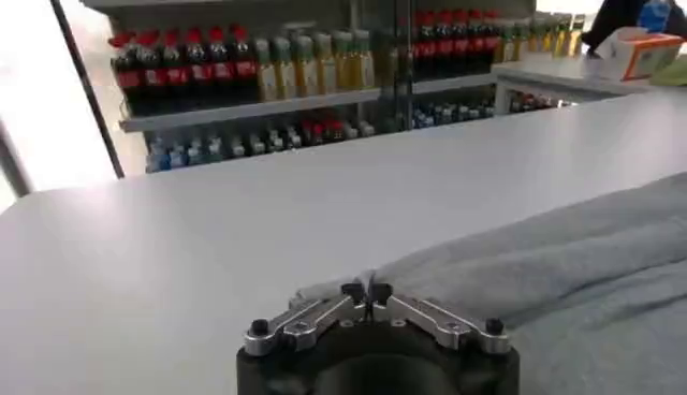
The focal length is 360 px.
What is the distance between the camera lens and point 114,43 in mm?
1058

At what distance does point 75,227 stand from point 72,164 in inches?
66.47

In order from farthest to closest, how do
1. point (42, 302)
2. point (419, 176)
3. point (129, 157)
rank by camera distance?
point (129, 157)
point (419, 176)
point (42, 302)

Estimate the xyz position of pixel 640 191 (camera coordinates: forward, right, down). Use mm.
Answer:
(355, 299, -10)

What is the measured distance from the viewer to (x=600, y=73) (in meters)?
0.956

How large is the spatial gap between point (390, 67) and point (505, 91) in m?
0.436

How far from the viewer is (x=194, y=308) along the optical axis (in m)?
0.258

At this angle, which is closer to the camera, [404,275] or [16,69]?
[404,275]

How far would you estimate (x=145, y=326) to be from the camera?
24.5 cm

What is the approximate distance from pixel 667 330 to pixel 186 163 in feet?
4.282

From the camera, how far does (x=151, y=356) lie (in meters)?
0.222

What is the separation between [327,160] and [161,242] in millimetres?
246

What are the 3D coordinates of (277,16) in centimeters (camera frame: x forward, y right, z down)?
(146.1, -27.8, -76.8)

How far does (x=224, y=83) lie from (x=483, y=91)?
1.208 m

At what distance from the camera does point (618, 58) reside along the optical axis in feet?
2.968

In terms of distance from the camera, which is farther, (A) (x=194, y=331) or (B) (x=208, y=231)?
(B) (x=208, y=231)

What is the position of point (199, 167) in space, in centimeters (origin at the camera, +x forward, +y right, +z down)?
(51.3, -21.1, -4.9)

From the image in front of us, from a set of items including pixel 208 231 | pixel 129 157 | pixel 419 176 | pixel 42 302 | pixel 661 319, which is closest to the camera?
pixel 661 319

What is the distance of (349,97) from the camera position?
1.307m

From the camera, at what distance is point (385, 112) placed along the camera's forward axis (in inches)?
53.39

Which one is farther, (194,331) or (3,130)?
(3,130)

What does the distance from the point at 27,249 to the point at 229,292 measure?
0.777 ft

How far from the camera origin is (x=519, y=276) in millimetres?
247
